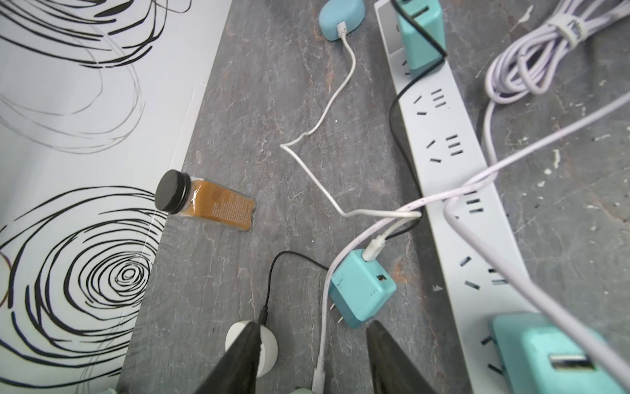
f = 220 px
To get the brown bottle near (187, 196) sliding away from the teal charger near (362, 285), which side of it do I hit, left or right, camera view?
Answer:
right
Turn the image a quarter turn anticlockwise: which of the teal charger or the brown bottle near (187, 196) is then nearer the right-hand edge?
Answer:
the teal charger
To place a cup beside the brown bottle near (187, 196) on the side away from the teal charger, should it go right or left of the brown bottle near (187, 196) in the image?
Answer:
left
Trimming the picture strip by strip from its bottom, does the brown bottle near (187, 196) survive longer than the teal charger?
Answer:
yes
